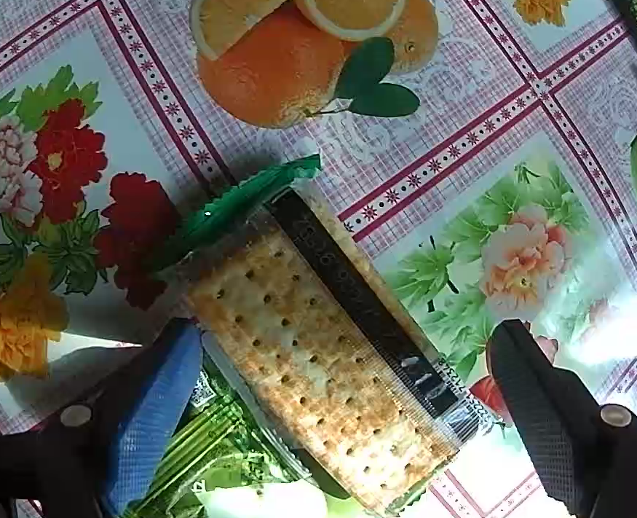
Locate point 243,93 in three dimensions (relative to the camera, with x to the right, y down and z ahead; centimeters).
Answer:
(-2.5, -5.3, 13.7)

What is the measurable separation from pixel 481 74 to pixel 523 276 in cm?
7.6

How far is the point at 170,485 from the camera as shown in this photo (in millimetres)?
124

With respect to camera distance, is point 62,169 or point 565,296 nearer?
point 62,169

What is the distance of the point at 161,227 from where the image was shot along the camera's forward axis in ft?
0.437

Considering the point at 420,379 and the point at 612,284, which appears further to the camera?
the point at 612,284

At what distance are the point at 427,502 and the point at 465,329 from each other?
6.5 centimetres

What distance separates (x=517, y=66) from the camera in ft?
0.498

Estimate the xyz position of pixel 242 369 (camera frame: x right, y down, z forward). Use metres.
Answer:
(-0.020, 0.029, 0.115)

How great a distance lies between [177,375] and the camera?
3.84 inches

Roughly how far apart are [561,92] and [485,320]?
98 millimetres

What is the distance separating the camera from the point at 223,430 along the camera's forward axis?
12.6 cm

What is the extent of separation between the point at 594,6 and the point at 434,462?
208 mm

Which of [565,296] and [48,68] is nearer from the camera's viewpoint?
[48,68]

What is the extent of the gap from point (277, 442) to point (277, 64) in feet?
0.395

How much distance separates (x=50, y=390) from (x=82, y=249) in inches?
1.94

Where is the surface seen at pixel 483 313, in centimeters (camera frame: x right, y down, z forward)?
(5.6, 2.0, 14.5)

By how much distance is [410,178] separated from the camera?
144 millimetres

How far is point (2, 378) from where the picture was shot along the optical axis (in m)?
0.123

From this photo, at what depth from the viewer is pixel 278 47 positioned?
13.9 cm

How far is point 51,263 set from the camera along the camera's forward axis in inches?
5.01
